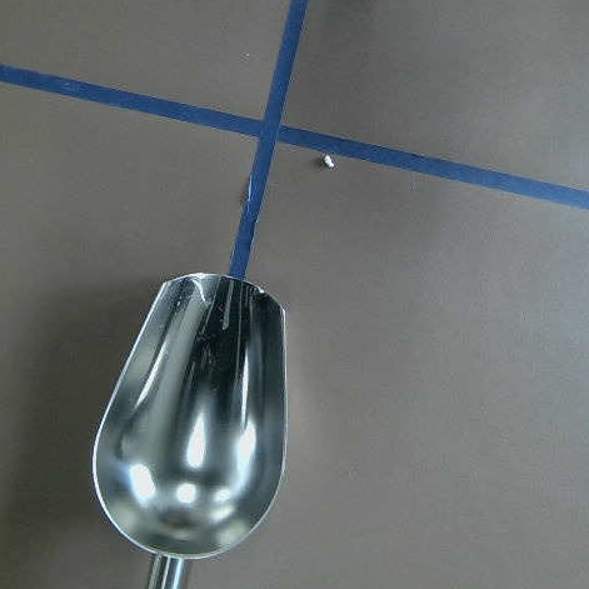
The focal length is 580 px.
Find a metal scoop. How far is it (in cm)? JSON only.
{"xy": [190, 443], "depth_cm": 31.3}
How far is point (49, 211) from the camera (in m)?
0.34
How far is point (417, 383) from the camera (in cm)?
34.0
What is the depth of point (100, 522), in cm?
33.8
